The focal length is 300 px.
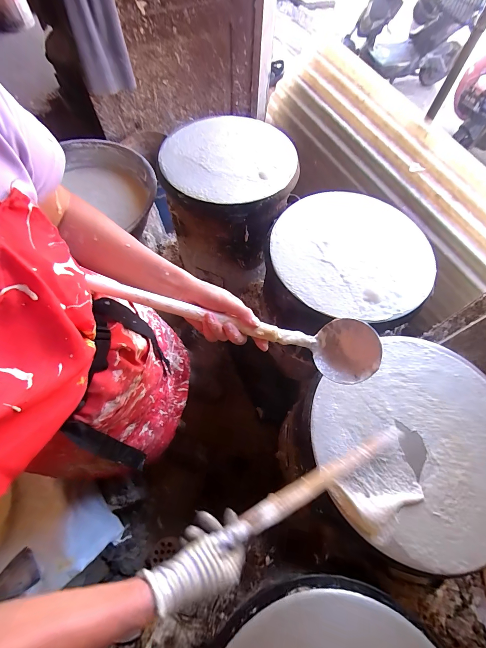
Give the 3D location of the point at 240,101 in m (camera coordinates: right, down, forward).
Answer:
(-0.012, -1.242, 1.678)

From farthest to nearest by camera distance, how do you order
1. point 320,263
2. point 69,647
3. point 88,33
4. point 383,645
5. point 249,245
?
point 88,33, point 249,245, point 320,263, point 383,645, point 69,647

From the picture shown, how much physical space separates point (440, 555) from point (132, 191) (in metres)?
1.332

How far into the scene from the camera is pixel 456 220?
1189 millimetres

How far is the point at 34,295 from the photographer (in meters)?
0.245

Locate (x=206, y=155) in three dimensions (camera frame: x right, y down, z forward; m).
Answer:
(-0.102, -0.471, 0.844)

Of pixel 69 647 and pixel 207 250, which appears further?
pixel 207 250

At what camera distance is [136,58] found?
4.424ft

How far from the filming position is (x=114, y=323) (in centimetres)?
43.8

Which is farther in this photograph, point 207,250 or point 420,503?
point 207,250

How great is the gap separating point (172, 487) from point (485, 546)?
0.960 meters

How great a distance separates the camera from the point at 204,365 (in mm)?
1348

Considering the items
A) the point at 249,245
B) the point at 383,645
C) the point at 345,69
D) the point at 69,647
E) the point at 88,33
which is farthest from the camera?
the point at 345,69

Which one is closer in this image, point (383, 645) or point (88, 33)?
point (383, 645)

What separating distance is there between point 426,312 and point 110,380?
1349 millimetres

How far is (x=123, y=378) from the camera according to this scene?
1.453 feet

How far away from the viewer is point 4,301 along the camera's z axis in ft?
0.756

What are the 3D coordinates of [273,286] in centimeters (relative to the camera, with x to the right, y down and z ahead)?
(7.0, -8.7, 69.1)

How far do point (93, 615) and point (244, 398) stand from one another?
39.13 inches

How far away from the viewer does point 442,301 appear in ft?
4.228

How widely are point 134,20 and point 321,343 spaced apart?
1568 millimetres

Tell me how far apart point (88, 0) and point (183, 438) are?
1.643 meters

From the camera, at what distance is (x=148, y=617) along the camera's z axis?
326 millimetres
